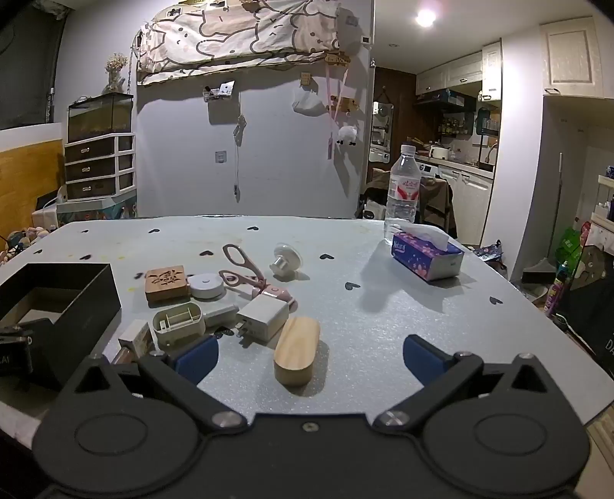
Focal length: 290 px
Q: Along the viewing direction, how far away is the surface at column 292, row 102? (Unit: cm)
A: 110.6
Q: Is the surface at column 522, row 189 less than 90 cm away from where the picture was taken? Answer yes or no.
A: No
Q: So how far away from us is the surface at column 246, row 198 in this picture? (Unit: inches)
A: 50.5
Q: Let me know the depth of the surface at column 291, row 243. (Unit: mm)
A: 591
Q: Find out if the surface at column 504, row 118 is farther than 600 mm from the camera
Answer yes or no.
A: Yes
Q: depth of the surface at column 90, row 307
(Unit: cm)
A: 25.1
